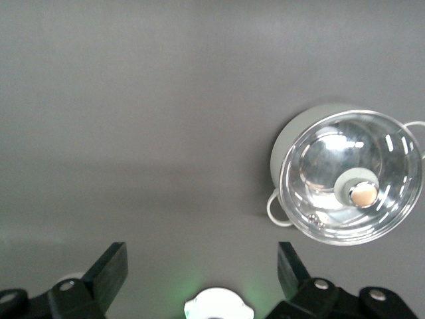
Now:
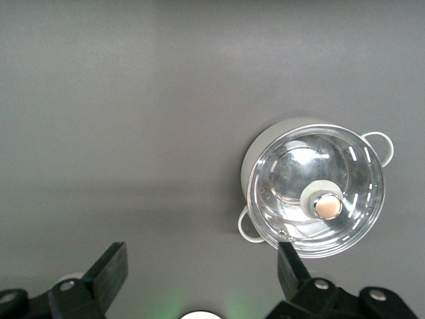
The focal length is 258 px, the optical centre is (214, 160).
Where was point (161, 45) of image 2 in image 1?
[198, 22]
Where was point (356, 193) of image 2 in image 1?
[388, 183]
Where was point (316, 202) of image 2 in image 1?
[352, 190]
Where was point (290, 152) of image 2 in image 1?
[323, 138]
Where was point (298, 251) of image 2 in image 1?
[327, 239]
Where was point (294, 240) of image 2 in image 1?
[324, 227]
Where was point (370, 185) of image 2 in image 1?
[405, 176]
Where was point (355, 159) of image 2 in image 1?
[392, 149]
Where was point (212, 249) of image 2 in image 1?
[235, 230]
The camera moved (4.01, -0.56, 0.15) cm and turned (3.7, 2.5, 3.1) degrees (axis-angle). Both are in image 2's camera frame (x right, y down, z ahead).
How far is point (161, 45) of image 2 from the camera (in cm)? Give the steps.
Match in image 1: (198, 22)
Lens distortion: small
With the camera's turn undone = (198, 22) rotated by (-3.7, -2.5, -3.1) degrees = (181, 44)
Parallax in x = 181 - 161 = 20 px
Pixels from centre = 181 - 214 = -33 px
Depth = (focal length × move right - pixels from centre × move ahead) / parallax = (258 × 4.01 - (-33) × 0.15) / 20 = (1034.58 - (-4.95)) / 20 = 1039.53 / 20 = 52.0 cm
